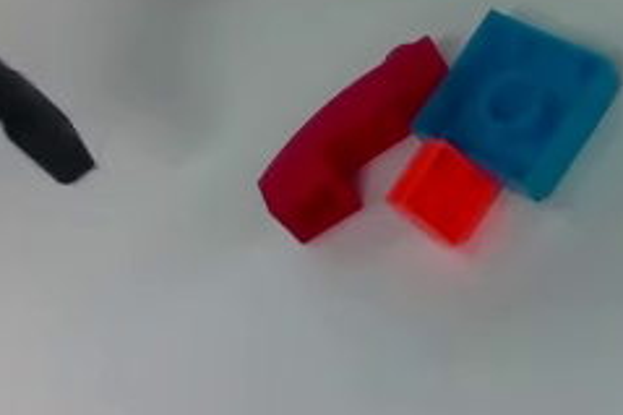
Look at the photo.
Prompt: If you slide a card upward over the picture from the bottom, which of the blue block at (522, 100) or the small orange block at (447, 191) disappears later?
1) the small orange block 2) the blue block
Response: 2) the blue block

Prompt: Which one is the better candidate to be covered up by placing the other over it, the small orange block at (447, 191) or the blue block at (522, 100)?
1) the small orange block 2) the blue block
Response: 1) the small orange block

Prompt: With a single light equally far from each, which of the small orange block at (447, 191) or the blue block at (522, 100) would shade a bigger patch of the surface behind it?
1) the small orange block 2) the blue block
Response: 2) the blue block

